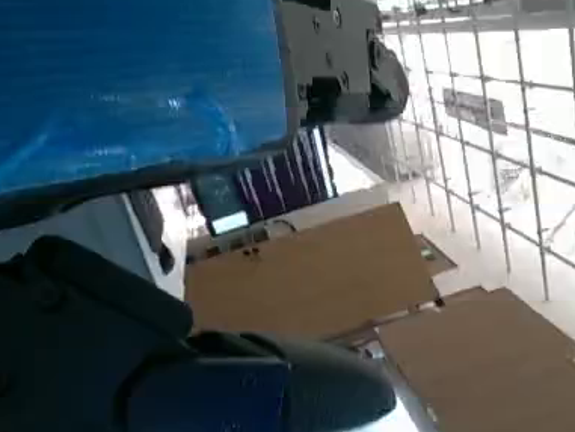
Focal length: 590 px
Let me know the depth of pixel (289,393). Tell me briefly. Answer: Roughly 8.9 cm.
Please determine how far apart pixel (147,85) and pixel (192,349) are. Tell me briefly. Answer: Close to 3.9 cm.
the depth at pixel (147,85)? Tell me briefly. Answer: About 6.5 cm.
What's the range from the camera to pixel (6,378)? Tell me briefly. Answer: Roughly 7.5 cm from the viewpoint.
